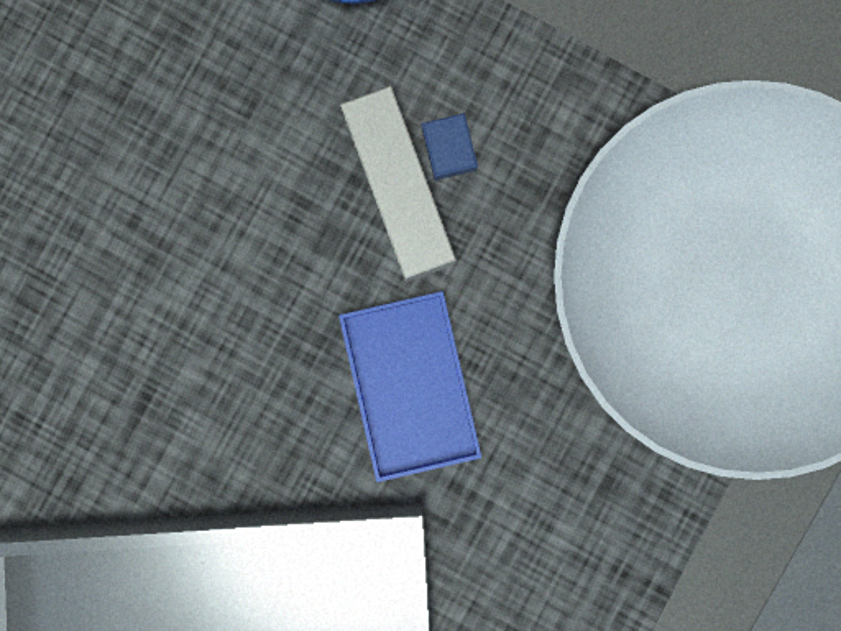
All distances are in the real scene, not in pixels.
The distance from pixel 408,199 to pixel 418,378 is 3 inches.
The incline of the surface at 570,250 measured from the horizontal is 53 degrees.
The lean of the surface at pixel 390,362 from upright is 90 degrees.
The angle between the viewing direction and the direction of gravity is 2 degrees.
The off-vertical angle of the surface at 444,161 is 88 degrees.
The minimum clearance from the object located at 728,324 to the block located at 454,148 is 2 inches.
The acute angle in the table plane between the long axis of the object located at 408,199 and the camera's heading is 22 degrees.
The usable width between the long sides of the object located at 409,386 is 2 inches.
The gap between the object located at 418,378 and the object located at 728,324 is 2 inches.
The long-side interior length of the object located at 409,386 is 3 inches.
